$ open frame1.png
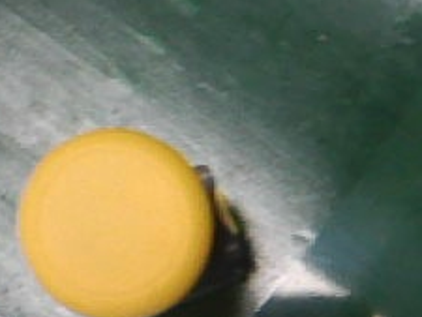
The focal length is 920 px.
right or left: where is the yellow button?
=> left
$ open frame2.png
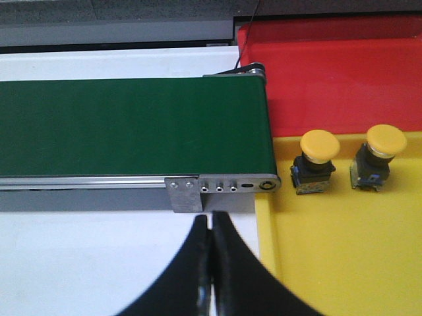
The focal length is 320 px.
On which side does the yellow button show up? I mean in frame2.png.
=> right
